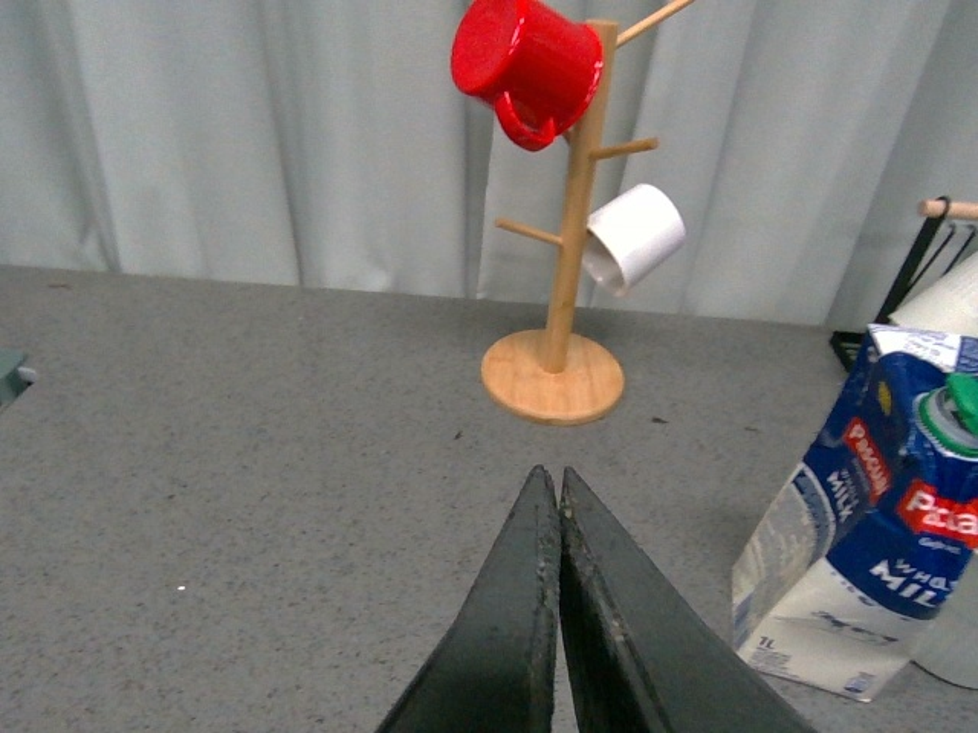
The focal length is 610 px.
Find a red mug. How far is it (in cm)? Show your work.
Position in the image: (531, 61)
Edge pixels: (456, 37), (589, 103)
Size in pixels = √((589 − 456)² + (103 − 37)²) = 148 px
Physical size ≈ 9.2 cm
Depth = focal length × physical size / size in pixels = 610 × 9.2 / 148 = 37.9 cm
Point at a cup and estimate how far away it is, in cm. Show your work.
Position in the image: (636, 229)
Edge pixels: (587, 271), (670, 201)
Size in pixels = √((670 − 587)² + (271 − 201)²) = 109 px
Physical size ≈ 9.2 cm
Depth = focal length × physical size / size in pixels = 610 × 9.2 / 109 = 51.5 cm
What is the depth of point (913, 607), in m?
0.26
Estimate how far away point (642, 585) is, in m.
0.07
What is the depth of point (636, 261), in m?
0.48
